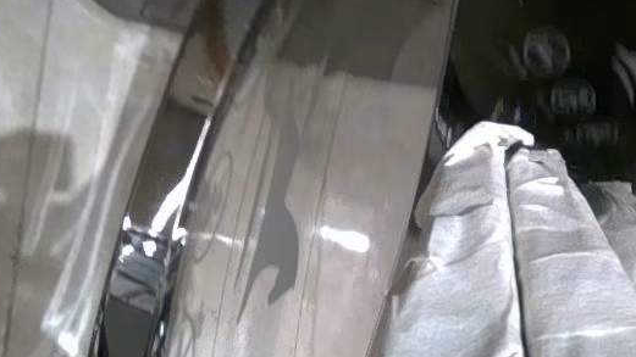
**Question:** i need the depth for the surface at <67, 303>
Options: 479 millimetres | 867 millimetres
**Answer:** 867 millimetres

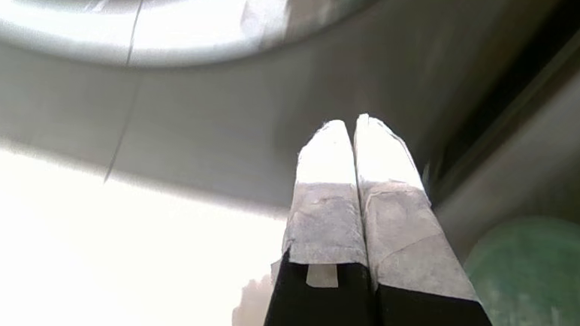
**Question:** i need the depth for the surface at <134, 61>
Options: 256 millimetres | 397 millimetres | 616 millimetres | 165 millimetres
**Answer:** 397 millimetres

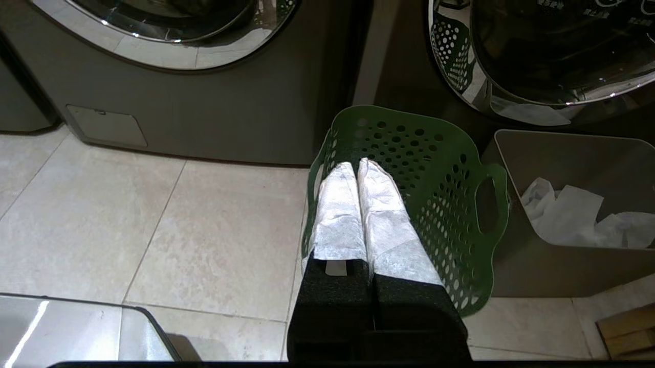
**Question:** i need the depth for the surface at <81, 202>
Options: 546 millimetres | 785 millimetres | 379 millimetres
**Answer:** 785 millimetres

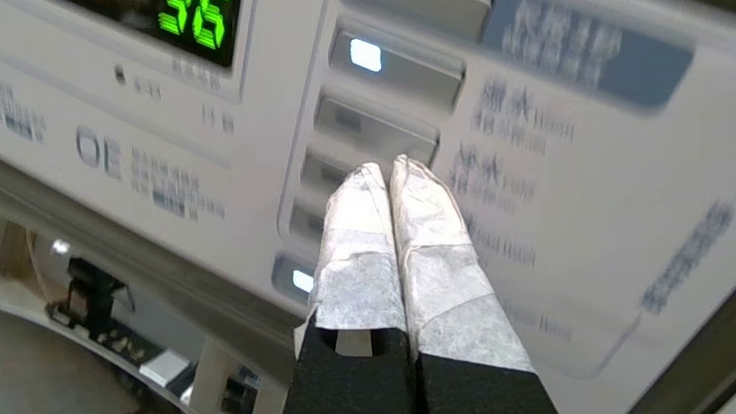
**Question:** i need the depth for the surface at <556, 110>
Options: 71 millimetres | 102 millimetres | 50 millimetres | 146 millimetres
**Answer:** 102 millimetres

